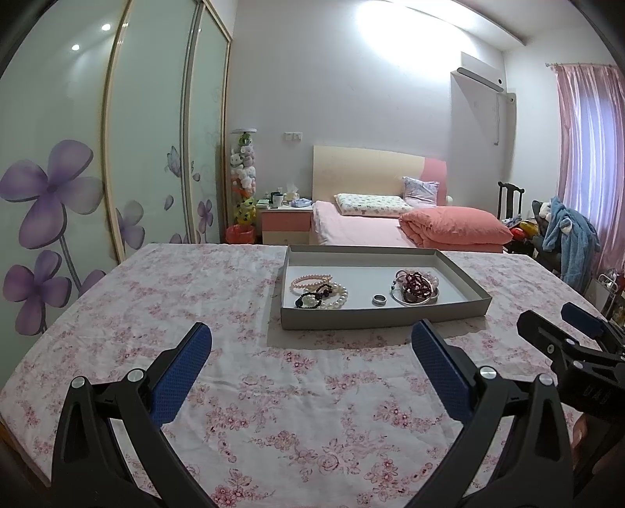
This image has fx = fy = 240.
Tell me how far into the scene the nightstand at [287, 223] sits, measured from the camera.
212 cm.

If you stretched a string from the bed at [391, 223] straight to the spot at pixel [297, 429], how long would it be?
184 cm.

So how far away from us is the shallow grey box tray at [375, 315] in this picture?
29 cm.

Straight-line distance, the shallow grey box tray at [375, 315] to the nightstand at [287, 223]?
189 cm.

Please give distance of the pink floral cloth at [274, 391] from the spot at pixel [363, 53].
279 cm.

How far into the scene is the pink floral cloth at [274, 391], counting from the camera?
21 cm.

